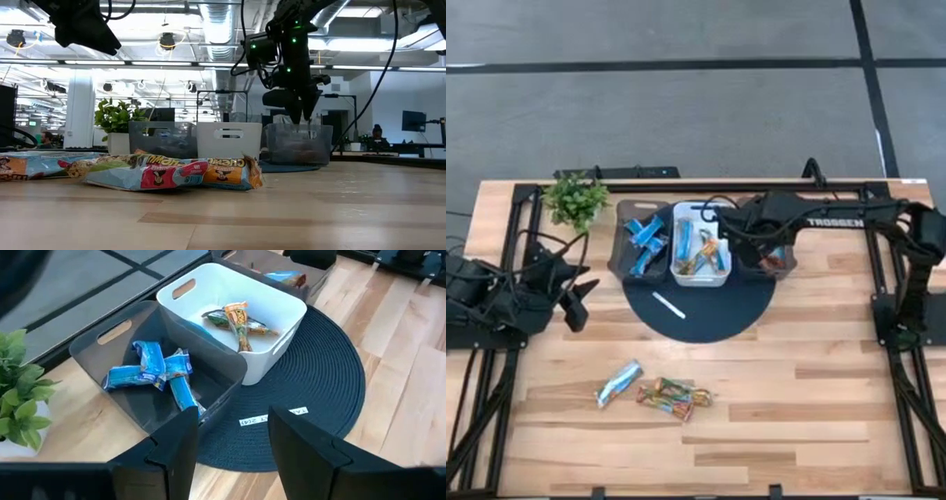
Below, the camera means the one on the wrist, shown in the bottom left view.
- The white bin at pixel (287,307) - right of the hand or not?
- yep
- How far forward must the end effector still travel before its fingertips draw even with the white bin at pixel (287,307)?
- 0.297 m
